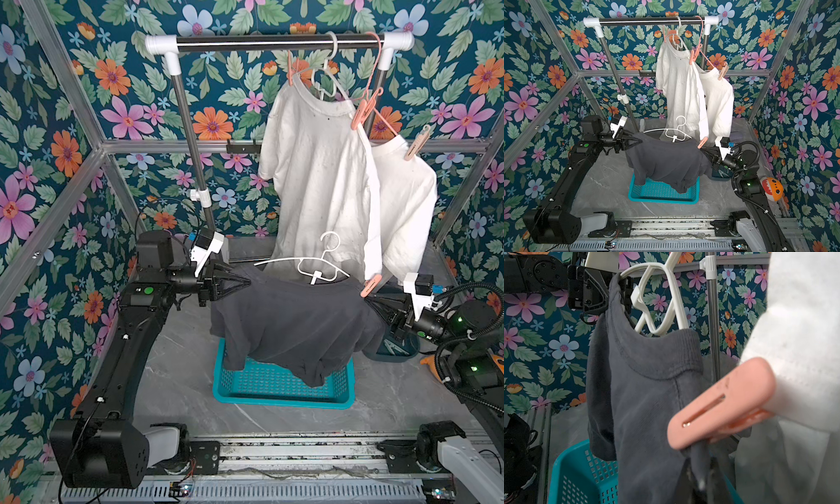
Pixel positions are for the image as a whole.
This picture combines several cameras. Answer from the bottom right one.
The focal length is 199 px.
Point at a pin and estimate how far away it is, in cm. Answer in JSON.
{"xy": [722, 402], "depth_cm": 7.2}
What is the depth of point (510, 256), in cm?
31.5
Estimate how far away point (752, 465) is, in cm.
39.5
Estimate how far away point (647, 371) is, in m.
0.140
